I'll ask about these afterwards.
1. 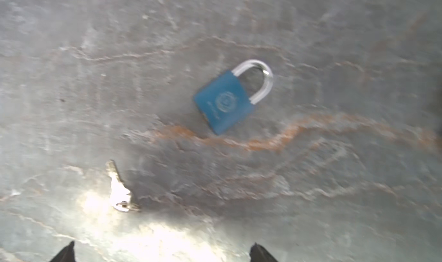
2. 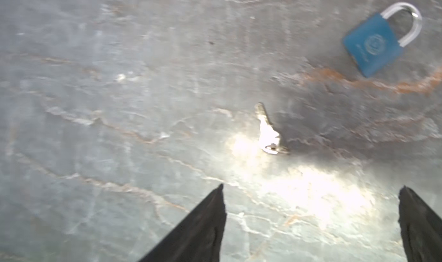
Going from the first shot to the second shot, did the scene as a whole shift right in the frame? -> Yes.
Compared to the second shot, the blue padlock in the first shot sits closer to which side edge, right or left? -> Left.
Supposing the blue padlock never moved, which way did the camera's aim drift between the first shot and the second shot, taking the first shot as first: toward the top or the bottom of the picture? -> The bottom.
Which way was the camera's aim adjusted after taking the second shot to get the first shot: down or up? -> Up.
